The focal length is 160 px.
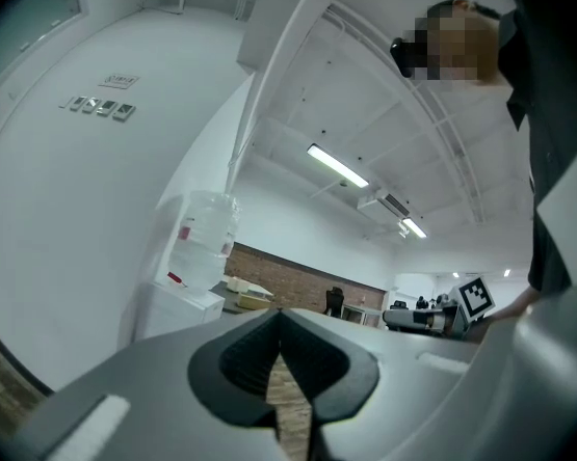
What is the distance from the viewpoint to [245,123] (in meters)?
1.17

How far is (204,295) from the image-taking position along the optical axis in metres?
0.60

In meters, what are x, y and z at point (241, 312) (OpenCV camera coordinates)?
(-0.285, 0.504, 0.871)

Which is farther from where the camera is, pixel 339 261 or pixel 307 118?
pixel 339 261

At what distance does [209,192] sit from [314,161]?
2673 millimetres

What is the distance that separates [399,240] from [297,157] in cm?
437.2

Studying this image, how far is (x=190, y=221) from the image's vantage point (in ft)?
1.91

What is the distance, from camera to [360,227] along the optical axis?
14.297ft

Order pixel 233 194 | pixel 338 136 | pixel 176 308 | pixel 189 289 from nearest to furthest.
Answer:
pixel 176 308, pixel 189 289, pixel 338 136, pixel 233 194

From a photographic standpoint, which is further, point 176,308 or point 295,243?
point 295,243

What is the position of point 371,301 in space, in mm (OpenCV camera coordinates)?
(2612, 2196, 4334)

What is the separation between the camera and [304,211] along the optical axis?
3567mm

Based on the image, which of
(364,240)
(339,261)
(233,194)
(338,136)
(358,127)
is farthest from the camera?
(364,240)

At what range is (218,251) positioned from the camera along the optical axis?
0.62 m

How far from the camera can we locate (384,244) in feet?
15.79

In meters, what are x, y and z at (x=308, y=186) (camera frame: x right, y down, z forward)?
(0.446, -0.993, 3.450)

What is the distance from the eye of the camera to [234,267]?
2827 millimetres

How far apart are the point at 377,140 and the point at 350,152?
0.51m

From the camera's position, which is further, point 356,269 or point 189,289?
point 356,269

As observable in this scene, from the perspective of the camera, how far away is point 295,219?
3442 millimetres

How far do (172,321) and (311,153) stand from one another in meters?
2.40

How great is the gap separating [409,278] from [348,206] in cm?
387.0

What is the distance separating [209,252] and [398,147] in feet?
9.85
